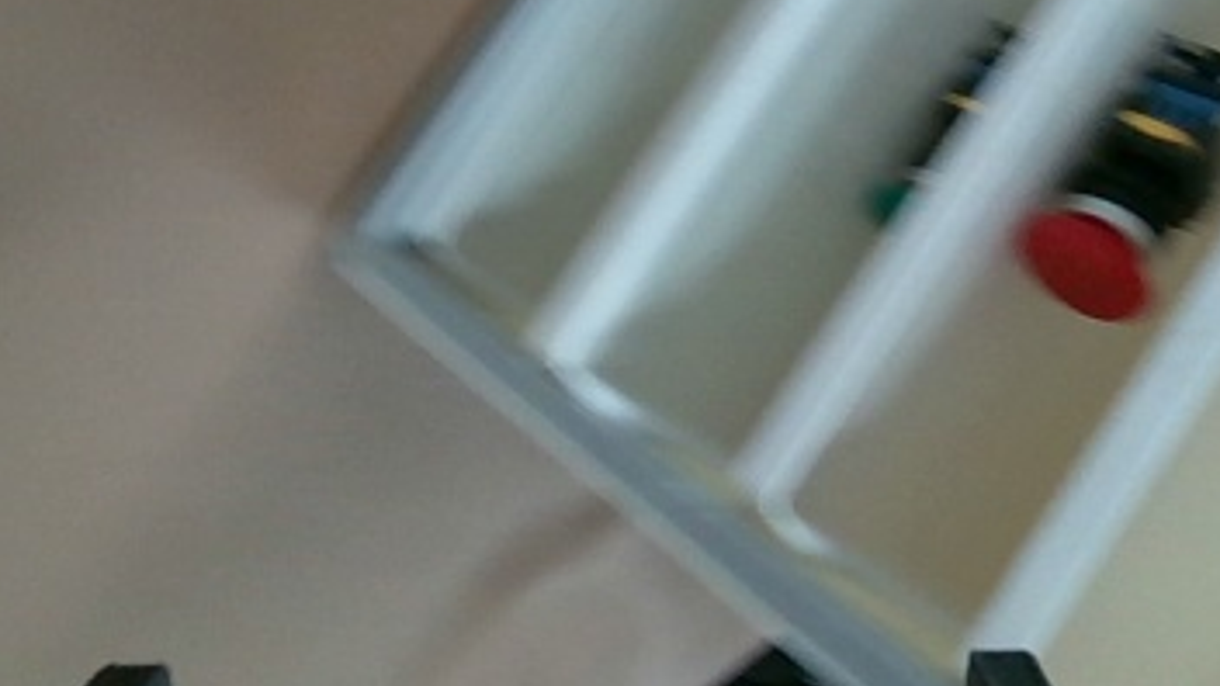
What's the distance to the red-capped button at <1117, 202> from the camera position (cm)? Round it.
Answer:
35
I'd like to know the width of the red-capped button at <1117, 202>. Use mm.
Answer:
32
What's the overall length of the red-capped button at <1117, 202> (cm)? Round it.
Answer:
8
